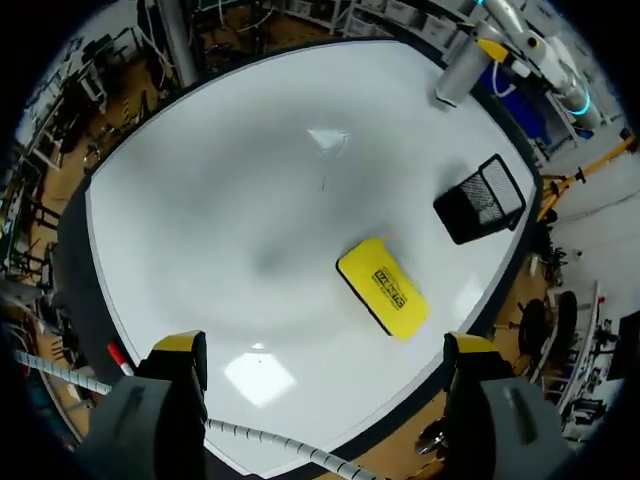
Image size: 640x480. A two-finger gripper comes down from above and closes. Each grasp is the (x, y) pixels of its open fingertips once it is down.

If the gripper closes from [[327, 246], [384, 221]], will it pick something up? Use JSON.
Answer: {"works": false, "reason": "slips"}

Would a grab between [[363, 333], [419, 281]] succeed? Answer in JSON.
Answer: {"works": true}

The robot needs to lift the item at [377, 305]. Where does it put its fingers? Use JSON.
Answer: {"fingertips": [[356, 318], [407, 270]]}

